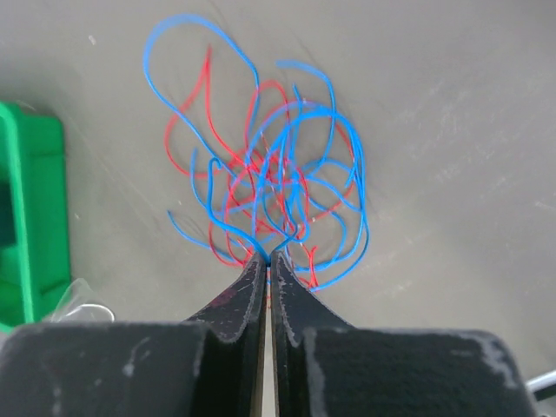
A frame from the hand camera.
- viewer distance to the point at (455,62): 9.4 inches
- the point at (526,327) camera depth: 10.4 inches
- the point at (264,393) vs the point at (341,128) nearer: the point at (341,128)
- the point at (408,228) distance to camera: 10.8 inches
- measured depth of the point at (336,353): 1.3 inches
